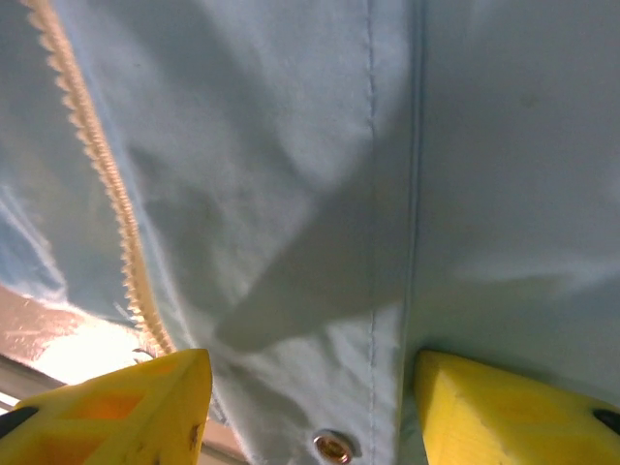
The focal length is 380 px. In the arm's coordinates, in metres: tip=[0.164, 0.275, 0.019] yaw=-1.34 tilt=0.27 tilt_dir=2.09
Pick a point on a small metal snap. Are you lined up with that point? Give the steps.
Small metal snap: pixel (332, 447)
Spot straight below the gripper: (313, 368)
Offset right in the picture ≈ 0.007 m
Offset up in the picture ≈ -0.027 m
Picture right, in the arm's axes = (cos(yaw), sin(yaw)) = (cos(-1.34), sin(-1.34)) = (0.229, -0.973)
Picture up, in the arm's axes = (-sin(yaw), cos(yaw)) = (0.973, 0.229)
Move = offset right × picture right + offset up × picture up = 0.007 × (0.229, -0.973) + (-0.027) × (0.973, 0.229) = (-0.025, -0.013) m
Target = tip + move = (0.164, 0.275) + (-0.025, -0.013) = (0.139, 0.262) m
Distance to move = √((-0.025)² + (-0.013)²) = 0.028 m
Lined up (within 0.02 m)? 0.028 ≥ 0.02, so no
